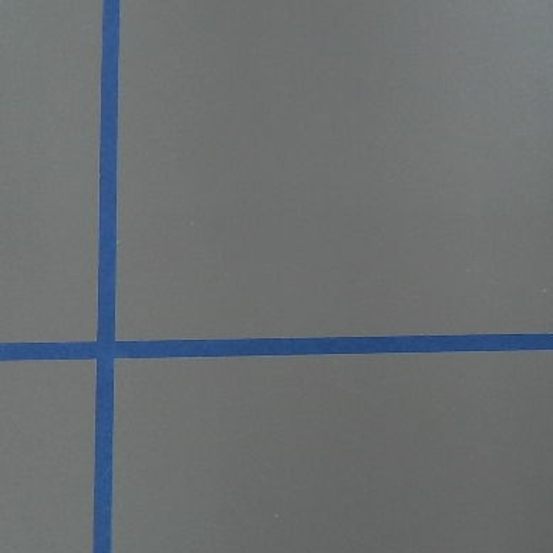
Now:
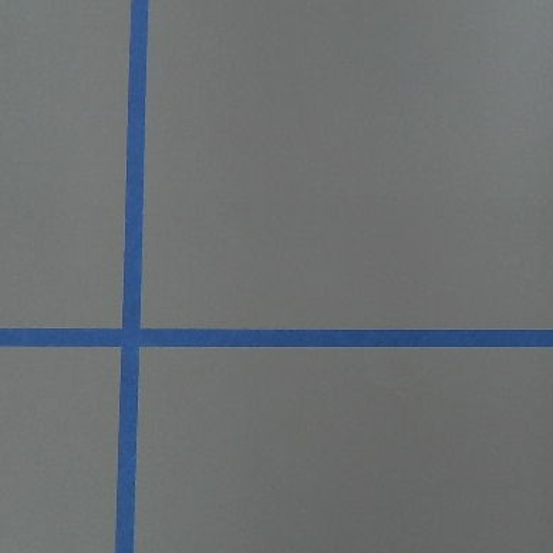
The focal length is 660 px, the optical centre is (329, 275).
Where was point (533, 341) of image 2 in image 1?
[497, 345]
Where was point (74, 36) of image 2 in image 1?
[47, 58]
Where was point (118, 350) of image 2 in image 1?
[94, 362]
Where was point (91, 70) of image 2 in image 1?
[64, 91]
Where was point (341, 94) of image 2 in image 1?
[307, 110]
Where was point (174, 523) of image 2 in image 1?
[150, 531]
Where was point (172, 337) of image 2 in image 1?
[146, 348]
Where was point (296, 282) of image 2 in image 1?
[266, 292]
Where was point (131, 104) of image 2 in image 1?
[103, 123]
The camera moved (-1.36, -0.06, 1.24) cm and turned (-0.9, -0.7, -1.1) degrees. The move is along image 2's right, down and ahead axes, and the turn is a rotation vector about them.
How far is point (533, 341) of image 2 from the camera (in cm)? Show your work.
Same point in image 1: (497, 345)
Lens distortion: small
Corrected for the turn = (497, 345) rotated by (0.9, 0.7, 1.1) degrees = (504, 338)
Shift in x = 504 − 533 = -29 px
Pixels from centre = 504 − 329 = 175 px
Depth = (focal length × move right − pixels from centre × move ahead) / shift = (660 × (-1.36) − 175 × 1.24) / (-29) = (-897.6 − 217) / (-29) = -1114.6 / (-29) = 38.4 cm
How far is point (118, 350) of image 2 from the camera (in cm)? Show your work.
Same point in image 1: (94, 362)
Lens distortion: small
Corrected for the turn = (94, 362) rotated by (0.9, 0.7, 1.1) degrees = (102, 347)
Shift in x = 102 − 118 = -16 px
Pixels from centre = 102 − 329 = -227 px
Depth = (focal length × move right − pixels from centre × move ahead) / shift = (660 × (-1.36) − (-227) × 1.24) / (-16) = (-897.6 − (-281.48)) / (-16) = -616.12 / (-16) = 38.5 cm
